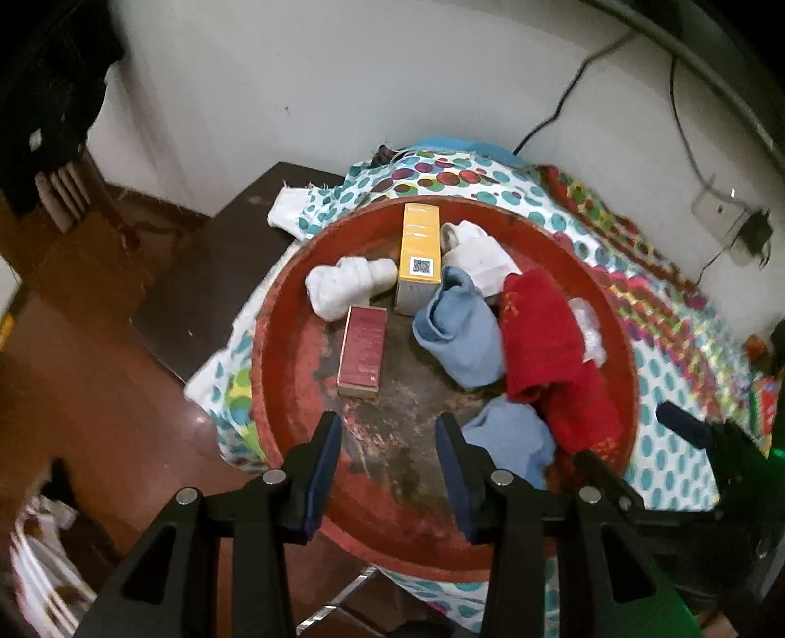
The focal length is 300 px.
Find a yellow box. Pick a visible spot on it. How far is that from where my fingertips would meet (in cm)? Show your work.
Where the fingertips would meet: at (386, 417), depth ≈ 13.1 cm
Yellow box: at (418, 271), depth ≈ 21.2 cm
Ahead = object depth - fingertip depth = 21.2 - 13.1 = 8.1 cm
Right of the fingertips ≈ 2.3 cm
Down from the fingertips ≈ -8.3 cm
Straight-line distance = √(ahead² + right² + down²) = √(8.1² + 2.3² + (-8.3)²) = 11.8 cm
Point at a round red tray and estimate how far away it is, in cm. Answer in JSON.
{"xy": [388, 506], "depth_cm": 18.7}
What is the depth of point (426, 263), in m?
0.216
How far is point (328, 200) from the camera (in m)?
0.479
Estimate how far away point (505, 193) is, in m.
0.310
